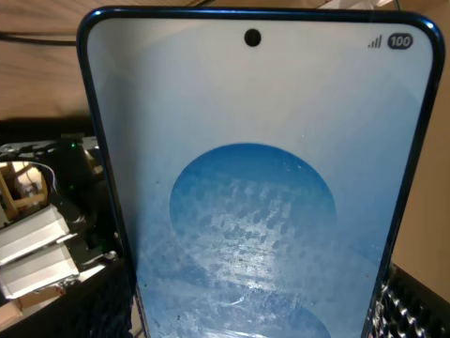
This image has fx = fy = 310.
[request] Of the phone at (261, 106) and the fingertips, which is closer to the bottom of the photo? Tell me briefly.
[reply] The fingertips are nearer the bottom of the photo than the phone at (261, 106).
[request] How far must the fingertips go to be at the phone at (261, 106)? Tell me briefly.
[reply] The straight-line distance between the gripper tips and the phone at (261, 106) is 56 mm.
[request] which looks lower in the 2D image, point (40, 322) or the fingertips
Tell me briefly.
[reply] In the 2D image, point (40, 322) appears lower than the fingertips.
